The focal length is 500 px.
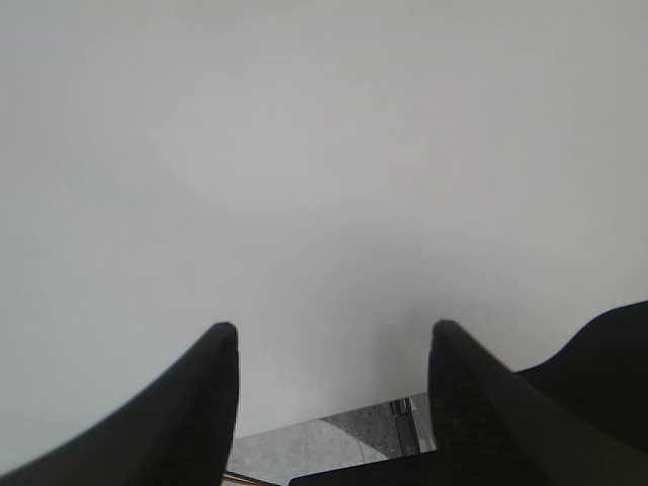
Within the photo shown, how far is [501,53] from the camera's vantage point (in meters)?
0.327

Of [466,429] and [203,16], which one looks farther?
[203,16]

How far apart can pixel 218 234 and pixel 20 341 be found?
0.160 meters

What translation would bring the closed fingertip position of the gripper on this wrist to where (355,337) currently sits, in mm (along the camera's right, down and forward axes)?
(19, 43, 214)

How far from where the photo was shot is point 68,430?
0.350 meters

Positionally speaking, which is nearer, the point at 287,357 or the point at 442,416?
the point at 442,416

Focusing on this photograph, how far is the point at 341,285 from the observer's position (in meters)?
0.336

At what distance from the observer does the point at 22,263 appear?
0.352 m

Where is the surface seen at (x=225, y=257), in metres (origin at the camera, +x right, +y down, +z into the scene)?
(-0.068, 0.021, 0.342)

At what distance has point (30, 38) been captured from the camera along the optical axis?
0.348 m

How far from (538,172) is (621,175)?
0.051m

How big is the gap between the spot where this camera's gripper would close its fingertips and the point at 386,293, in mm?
217

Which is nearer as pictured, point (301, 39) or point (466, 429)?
point (466, 429)

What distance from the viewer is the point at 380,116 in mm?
334

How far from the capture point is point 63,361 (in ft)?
1.150

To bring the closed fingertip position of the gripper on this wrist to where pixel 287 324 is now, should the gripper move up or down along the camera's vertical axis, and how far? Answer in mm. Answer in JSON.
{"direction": "down", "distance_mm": 35}

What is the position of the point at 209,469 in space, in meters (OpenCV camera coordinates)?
(-0.022, 0.046, 0.095)

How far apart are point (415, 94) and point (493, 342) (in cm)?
17.2

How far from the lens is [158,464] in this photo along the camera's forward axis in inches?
2.66

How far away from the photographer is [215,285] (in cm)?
34.2

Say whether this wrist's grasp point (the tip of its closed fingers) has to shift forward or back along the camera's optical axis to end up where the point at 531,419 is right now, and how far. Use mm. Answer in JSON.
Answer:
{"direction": "back", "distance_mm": 43}

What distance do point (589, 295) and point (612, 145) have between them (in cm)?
9.8

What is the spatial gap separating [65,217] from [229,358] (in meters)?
0.292

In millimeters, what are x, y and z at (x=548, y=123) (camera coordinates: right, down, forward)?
(145, -68, 326)

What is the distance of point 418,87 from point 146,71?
185 millimetres
